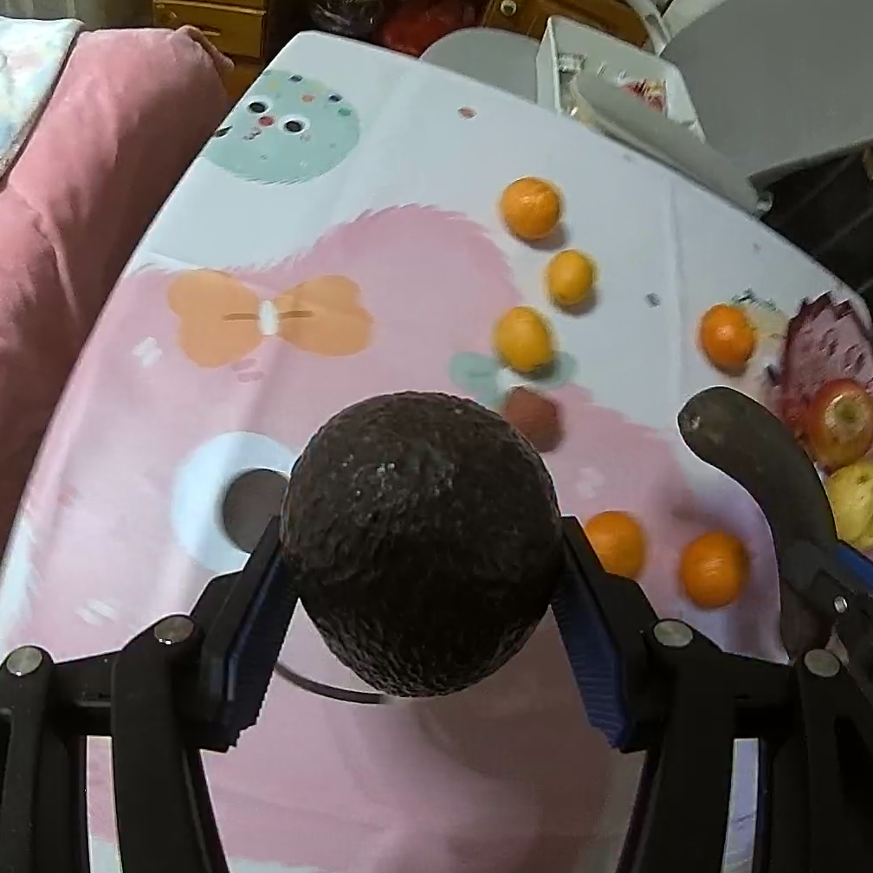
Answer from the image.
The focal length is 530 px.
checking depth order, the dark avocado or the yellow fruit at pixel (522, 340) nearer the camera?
dark avocado

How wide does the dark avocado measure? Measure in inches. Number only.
2.0

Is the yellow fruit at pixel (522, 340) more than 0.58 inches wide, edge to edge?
Yep.

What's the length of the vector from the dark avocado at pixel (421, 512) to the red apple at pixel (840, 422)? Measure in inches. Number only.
14.7

